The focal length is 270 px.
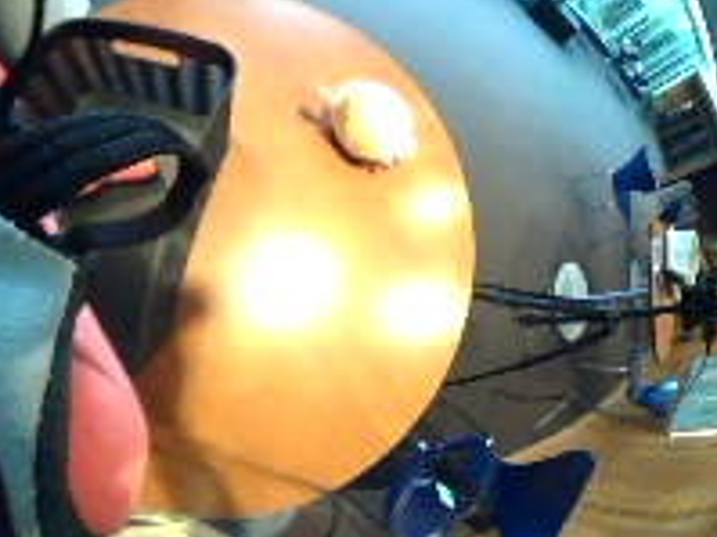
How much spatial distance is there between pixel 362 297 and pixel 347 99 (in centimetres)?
28.9

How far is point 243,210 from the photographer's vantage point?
33.9cm

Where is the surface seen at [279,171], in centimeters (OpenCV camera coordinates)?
(-11.3, -13.9, 36.4)

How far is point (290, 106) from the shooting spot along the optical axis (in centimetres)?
38.2

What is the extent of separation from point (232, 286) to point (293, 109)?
0.290m

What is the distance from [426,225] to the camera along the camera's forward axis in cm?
45.5

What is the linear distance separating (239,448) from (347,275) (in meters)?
0.280

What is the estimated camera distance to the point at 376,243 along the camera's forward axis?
41.2 cm

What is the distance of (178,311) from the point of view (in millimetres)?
290

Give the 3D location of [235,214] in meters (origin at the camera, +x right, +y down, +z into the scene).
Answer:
(-0.162, -0.070, 0.335)

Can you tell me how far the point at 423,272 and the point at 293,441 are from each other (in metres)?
0.319

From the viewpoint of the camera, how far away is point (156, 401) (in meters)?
0.262

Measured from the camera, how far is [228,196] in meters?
0.332

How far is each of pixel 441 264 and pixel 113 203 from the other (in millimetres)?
498

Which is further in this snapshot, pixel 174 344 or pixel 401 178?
pixel 401 178

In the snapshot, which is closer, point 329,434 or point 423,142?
point 329,434

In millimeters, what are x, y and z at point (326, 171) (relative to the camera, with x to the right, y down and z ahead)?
(-48, -147, 393)

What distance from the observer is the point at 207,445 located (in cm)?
28.2

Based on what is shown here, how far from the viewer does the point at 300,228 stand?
0.367 metres

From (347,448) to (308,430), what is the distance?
6.9 centimetres

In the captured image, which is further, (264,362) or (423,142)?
(423,142)
